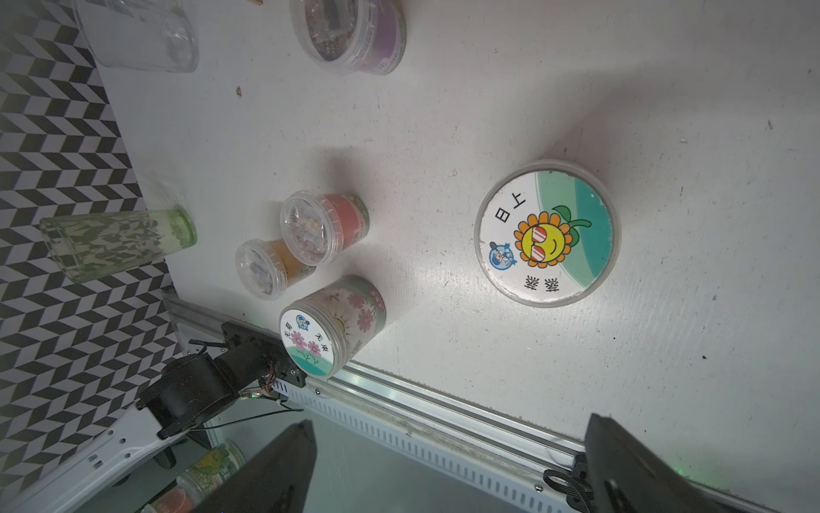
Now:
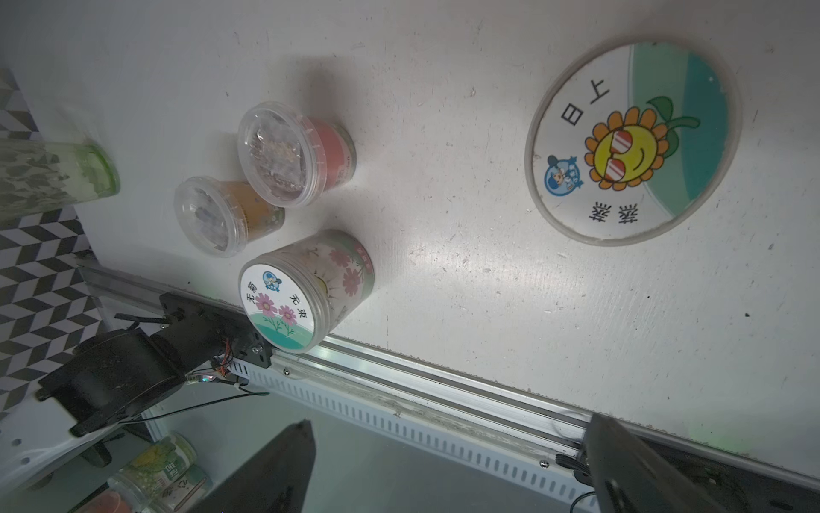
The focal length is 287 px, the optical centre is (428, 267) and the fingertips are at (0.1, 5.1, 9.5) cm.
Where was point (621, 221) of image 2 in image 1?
[547, 290]
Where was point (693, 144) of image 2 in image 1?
[589, 238]
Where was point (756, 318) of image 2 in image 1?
[713, 360]
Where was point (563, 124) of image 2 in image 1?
[497, 221]
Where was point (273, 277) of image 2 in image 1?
[303, 319]
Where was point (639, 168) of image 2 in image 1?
[554, 253]
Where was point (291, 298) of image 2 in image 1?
[316, 336]
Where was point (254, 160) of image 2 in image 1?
[291, 230]
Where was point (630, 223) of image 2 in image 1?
[554, 292]
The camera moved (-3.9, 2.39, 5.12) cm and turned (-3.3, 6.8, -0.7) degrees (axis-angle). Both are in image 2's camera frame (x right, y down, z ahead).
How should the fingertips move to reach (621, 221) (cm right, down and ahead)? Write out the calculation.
Same point in image 1: (547, 290)
Lens distortion: small
With the camera's turn undone = (547, 290) rotated by (3.3, -6.8, 0.7) degrees = (508, 274)
Shift in x = 508 − 621 = -113 px
Pixels from centre = 508 − 428 = 80 px
Depth = (focal length × move right − pixels from centre × move ahead) ÷ shift = (287 × (-3.9) − 80 × 5.12) ÷ (-113) = (-1119.3 − 409.6) ÷ (-113) = -1528.9 ÷ (-113) = 13.5 cm
Right of the camera ≈ 9.0 cm
Down from the camera ≈ -2.0 cm
From the fingertips = (right, down, depth) − fingertips = (9.0, -2.0, 13.5) − (0.1, 5.1, 9.5) = (8.9, -7.1, 4.0) cm
Between the fingers? no
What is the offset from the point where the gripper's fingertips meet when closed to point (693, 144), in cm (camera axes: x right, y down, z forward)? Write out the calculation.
Same point in image 1: (589, 238)
Lens distortion: small
With the camera's turn undone = (589, 238) rotated by (3.3, -6.8, 0.7) degrees = (548, 225)
Shift in x = 548 − 693 = -145 px
Pixels from centre = 548 − 428 = 120 px
Depth = (focal length × move right − pixels from centre × move ahead) ÷ shift = (287 × (-3.9) − 120 × 5.12) ÷ (-145) = (-1119.3 − 614.4) ÷ (-145) = -1733.7 ÷ (-145) = 12.0 cm
Right of the camera ≈ 11.1 cm
Down from the camera ≈ -4.8 cm
From the fingertips = (right, down, depth) − fingertips = (11.1, -4.8, 12.0) − (0.1, 5.1, 9.5) = (11.0, -9.9, 2.5) cm
Between the fingers? no
